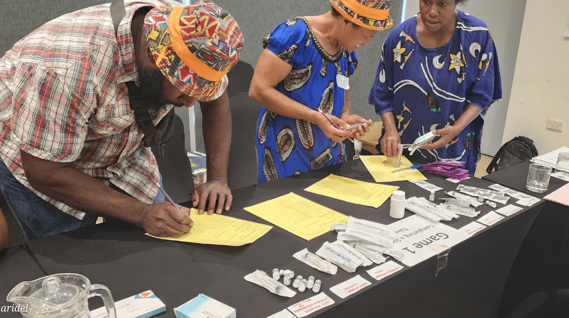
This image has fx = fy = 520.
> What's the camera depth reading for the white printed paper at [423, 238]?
roughly 1258 millimetres
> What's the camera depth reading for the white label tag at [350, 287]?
roughly 1060 millimetres
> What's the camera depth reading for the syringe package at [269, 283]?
roughly 1043 millimetres
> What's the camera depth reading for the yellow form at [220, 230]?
roughly 1254 millimetres
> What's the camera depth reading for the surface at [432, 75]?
roughly 1855 millimetres
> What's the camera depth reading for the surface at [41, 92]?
roughly 1060 millimetres
